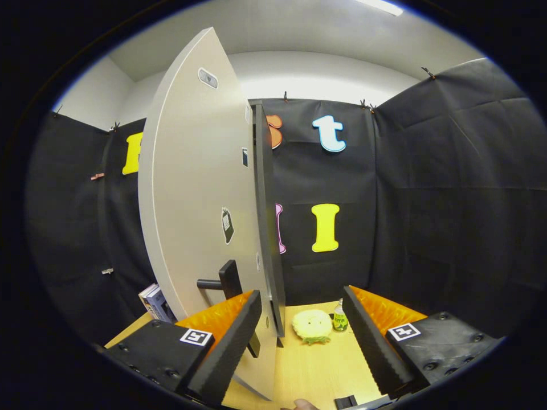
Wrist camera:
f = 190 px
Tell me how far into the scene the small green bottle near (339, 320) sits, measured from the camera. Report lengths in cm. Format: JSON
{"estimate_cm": 57.6}
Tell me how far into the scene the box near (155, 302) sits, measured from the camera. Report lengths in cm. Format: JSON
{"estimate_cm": 56.9}
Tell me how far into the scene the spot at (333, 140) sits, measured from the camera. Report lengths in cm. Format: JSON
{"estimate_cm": 102.3}
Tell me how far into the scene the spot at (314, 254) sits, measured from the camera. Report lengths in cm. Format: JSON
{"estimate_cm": 106.1}
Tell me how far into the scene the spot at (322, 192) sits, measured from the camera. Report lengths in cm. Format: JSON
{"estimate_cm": 104.4}
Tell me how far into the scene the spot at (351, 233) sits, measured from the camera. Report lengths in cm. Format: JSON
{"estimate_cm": 105.9}
